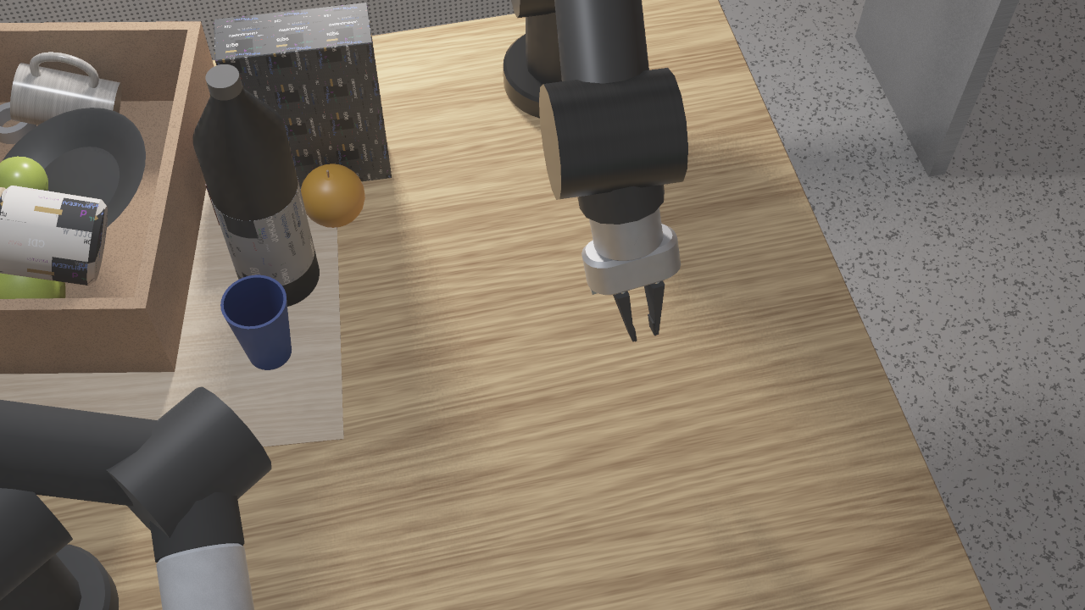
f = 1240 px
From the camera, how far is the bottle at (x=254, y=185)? 1.19 metres
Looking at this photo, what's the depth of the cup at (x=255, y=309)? 1.30 metres
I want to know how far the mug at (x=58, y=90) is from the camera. 1.42 metres
